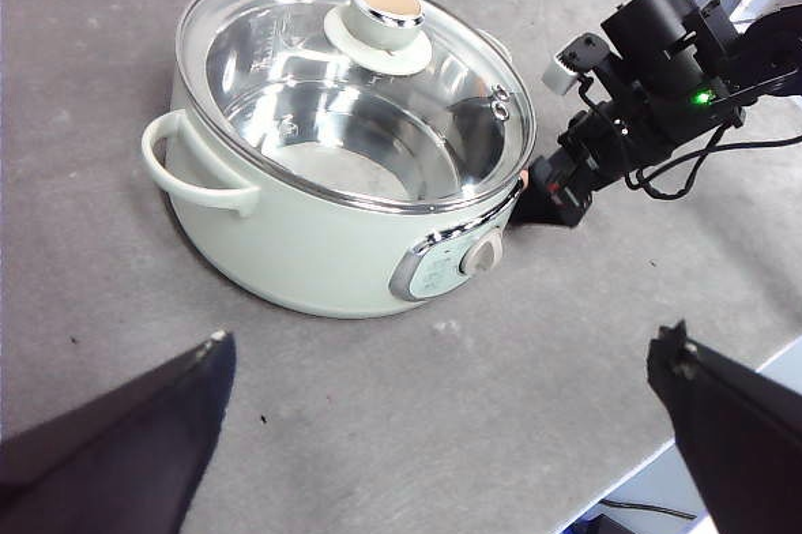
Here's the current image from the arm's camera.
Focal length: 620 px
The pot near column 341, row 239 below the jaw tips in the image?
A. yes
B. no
B

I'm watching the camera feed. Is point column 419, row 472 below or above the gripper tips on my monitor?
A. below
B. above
A

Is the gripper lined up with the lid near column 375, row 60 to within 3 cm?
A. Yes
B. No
B

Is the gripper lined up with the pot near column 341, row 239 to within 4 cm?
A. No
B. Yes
A

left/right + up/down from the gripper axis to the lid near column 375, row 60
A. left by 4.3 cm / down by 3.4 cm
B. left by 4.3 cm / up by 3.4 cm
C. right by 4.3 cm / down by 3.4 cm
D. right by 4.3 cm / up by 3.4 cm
B

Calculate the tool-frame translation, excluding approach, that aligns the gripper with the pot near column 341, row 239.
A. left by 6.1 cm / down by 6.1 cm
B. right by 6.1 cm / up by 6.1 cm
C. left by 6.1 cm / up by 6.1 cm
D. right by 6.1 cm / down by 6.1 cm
A

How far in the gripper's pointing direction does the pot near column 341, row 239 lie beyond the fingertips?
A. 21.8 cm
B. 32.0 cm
A

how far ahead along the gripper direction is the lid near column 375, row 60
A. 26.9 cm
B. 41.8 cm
A

